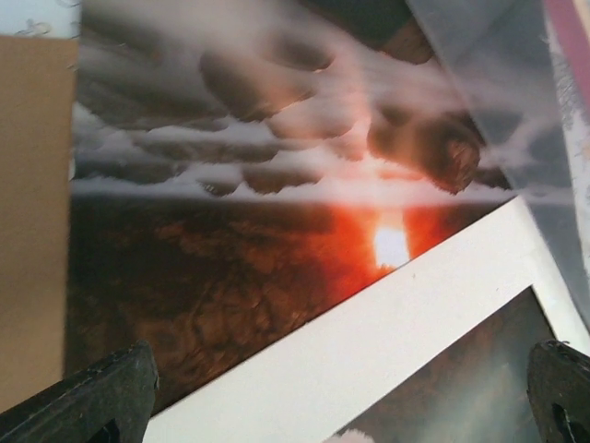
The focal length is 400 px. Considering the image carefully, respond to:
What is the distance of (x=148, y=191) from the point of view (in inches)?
7.25

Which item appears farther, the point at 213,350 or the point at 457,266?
the point at 457,266

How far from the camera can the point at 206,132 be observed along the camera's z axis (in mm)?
196

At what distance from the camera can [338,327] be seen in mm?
195

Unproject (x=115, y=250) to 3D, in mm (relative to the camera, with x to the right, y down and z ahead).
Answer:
(-76, 12, 177)

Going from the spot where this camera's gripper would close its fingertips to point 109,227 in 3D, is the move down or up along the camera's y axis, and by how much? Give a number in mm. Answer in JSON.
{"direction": "up", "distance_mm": 32}

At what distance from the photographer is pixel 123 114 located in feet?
0.615

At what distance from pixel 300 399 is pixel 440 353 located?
0.079 m

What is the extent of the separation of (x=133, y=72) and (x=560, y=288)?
10.66 inches

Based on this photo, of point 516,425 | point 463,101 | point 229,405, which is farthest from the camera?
point 463,101

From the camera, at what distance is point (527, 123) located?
25.5cm

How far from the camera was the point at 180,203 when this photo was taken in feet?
0.612

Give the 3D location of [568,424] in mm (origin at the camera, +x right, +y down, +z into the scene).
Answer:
(55, 41, 75)

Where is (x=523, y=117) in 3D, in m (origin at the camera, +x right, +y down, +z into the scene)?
(0.154, -0.070, 0.255)

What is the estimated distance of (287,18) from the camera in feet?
0.719

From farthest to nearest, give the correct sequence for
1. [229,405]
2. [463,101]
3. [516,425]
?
[463,101] → [516,425] → [229,405]

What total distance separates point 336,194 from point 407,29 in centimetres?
11.9

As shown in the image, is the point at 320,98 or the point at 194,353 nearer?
the point at 194,353

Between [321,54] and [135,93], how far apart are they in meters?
0.099

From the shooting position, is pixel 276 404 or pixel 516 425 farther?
pixel 516 425

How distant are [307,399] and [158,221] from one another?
0.106 metres

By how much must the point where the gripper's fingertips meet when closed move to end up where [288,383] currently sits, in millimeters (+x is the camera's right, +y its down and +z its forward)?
(-14, 40, 90)

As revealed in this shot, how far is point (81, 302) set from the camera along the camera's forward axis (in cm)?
17.0

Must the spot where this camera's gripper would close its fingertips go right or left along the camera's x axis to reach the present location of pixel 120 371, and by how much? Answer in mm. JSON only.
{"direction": "left", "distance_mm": 46}

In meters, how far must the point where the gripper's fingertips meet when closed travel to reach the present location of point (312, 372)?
0.101

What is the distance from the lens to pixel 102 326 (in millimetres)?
170

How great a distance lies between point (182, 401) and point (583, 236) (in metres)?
0.265
